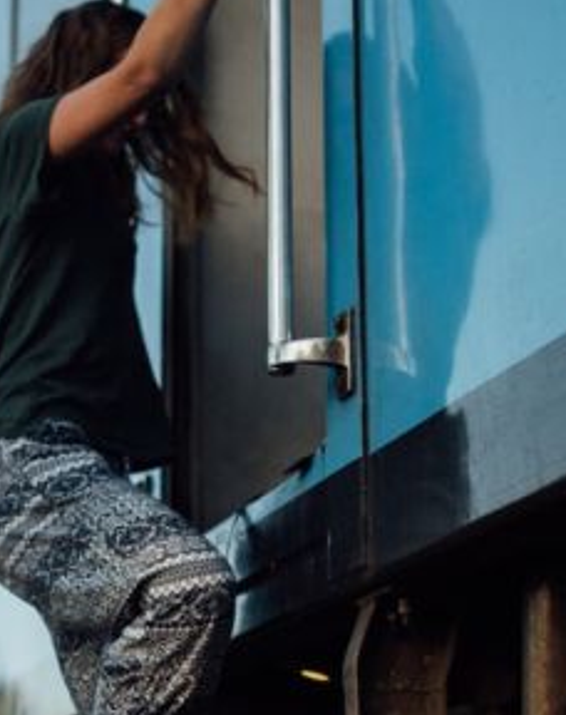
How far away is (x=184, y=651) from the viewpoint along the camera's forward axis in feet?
8.79

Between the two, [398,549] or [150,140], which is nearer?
[398,549]

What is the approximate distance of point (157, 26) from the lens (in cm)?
268

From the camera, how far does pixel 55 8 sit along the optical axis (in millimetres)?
4359

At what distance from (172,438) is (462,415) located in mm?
889

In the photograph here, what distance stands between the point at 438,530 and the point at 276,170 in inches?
21.6

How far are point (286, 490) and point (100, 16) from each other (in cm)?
77

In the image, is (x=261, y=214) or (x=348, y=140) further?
(x=261, y=214)

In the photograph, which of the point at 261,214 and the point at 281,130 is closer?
the point at 281,130

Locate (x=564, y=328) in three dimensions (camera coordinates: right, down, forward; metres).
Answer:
(0.29, -0.03, 2.11)

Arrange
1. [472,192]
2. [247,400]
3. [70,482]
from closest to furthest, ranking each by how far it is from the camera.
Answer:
[472,192] → [70,482] → [247,400]

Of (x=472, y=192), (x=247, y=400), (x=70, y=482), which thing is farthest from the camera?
(x=247, y=400)

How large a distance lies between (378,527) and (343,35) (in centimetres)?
70

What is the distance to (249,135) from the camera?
140 inches

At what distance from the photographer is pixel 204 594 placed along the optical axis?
2687mm

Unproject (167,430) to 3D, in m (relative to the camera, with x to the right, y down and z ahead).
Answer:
(-0.17, 0.11, 3.02)

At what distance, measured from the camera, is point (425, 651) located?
251cm

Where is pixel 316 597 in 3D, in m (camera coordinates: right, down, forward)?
(0.04, 0.31, 2.62)

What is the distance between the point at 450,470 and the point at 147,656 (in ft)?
1.93

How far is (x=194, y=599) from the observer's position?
8.81 ft

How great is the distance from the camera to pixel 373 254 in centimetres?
261

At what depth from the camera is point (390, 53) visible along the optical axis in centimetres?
264

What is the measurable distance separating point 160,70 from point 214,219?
0.75 m
